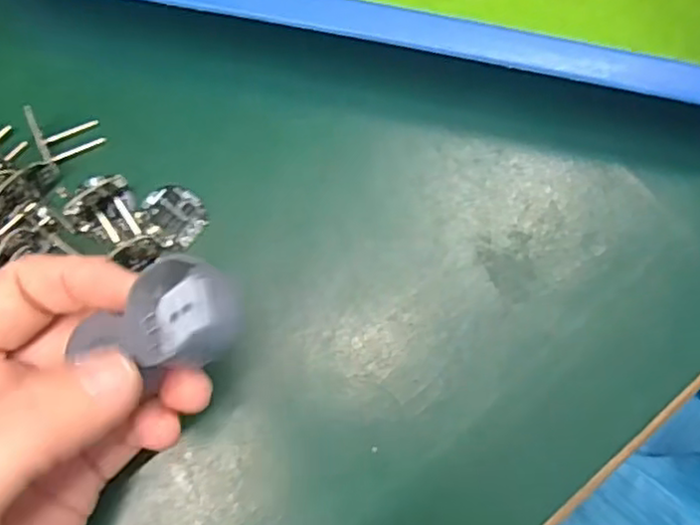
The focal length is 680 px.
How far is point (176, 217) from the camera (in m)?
0.249
